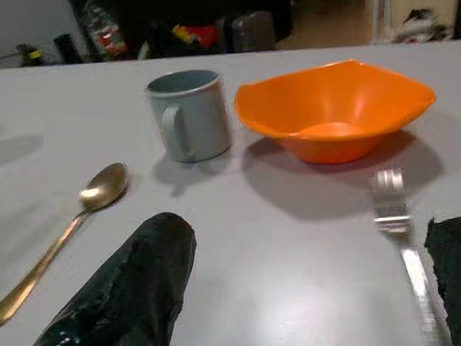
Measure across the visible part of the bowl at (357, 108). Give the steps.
True size: about 17.5 cm
Endpoints: (255, 131), (433, 91)
Size in pixels = sqrt((433 - 255)^2 + (131 - 91)^2) = 182 px
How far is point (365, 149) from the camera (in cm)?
34.2
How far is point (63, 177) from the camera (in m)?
0.41
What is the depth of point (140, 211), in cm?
34.7
